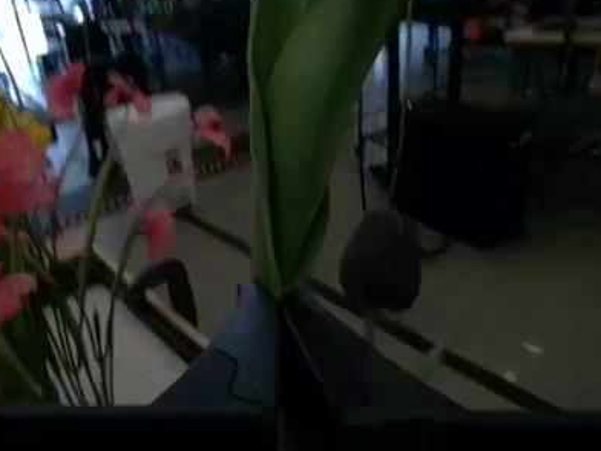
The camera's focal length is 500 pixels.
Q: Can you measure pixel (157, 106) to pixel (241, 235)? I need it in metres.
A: 0.838 metres
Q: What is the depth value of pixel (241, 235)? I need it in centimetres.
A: 256.2 centimetres
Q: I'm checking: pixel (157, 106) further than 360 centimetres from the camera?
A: no
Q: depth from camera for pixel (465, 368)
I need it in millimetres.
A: 1771 millimetres
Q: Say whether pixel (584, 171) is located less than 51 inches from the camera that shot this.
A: no
